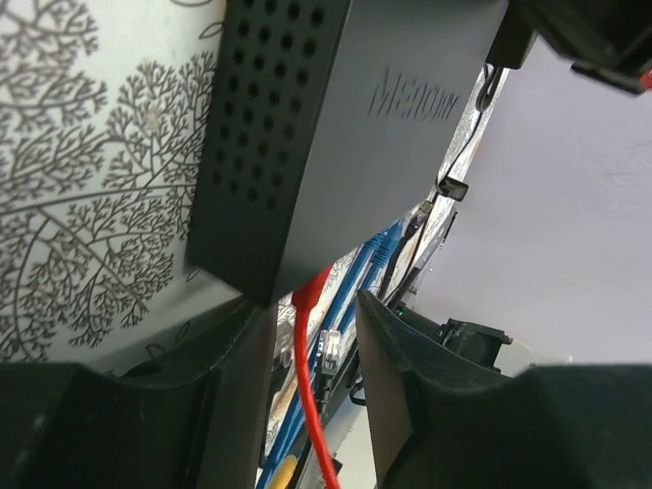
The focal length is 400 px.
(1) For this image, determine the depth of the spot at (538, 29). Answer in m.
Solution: 0.167 m
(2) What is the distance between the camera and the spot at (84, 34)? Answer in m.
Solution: 0.056 m
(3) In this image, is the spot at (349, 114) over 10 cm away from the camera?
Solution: No
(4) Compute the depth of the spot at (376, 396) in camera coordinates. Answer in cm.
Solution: 9.0 cm
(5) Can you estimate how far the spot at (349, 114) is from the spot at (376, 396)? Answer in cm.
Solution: 6.3 cm
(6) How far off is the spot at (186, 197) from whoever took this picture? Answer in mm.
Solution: 89 mm
